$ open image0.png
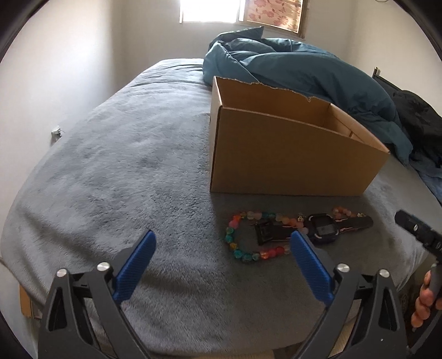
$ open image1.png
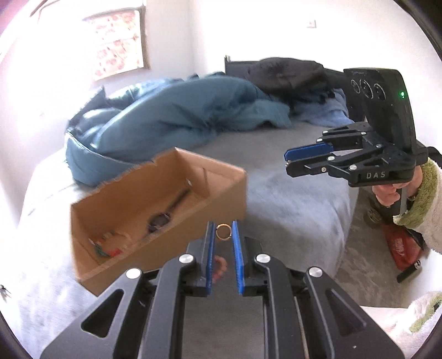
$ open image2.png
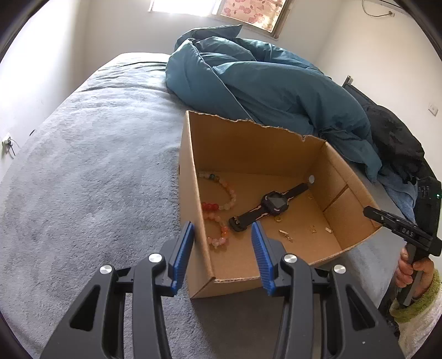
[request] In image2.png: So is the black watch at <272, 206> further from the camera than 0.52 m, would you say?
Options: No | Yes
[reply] No
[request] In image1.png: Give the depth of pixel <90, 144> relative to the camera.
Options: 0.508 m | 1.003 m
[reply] 0.508 m
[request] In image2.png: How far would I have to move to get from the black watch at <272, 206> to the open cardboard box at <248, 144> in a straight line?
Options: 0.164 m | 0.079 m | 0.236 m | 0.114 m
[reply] 0.114 m
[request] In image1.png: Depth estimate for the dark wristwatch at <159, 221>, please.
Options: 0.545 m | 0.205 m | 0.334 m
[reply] 0.334 m
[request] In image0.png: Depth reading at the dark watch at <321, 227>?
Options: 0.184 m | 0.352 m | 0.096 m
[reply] 0.184 m
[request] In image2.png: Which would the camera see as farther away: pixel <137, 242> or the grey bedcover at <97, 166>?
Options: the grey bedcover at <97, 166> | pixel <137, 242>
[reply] the grey bedcover at <97, 166>
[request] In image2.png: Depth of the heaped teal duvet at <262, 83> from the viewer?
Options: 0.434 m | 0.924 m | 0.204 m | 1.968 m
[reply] 0.434 m
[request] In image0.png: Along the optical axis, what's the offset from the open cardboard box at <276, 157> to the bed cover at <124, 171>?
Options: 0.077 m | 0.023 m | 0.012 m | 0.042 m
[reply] 0.042 m
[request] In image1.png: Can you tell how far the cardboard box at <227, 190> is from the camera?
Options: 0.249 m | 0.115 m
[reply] 0.249 m
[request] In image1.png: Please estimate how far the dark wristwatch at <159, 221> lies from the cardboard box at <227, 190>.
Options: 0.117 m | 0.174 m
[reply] 0.174 m
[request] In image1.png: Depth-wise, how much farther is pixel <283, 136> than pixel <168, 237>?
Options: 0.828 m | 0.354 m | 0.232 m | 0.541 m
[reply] 0.541 m
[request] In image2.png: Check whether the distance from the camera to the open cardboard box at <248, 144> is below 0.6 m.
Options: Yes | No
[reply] Yes
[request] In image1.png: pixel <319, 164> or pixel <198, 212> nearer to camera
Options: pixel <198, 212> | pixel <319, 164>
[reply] pixel <319, 164>
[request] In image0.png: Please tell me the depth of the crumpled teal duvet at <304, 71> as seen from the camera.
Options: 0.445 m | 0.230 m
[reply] 0.445 m
